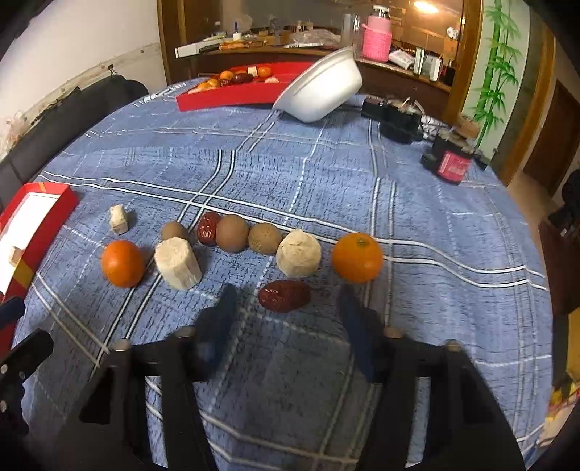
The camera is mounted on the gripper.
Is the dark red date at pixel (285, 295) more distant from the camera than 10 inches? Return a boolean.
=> false
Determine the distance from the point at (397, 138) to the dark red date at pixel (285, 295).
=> approx. 11.1 inches
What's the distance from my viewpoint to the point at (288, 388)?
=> approx. 3.9 inches
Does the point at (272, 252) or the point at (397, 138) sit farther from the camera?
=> the point at (397, 138)
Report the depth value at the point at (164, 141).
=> approx. 10.4 inches
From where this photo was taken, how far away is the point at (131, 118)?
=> approx. 14.1 inches
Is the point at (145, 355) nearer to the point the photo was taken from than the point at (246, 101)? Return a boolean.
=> true
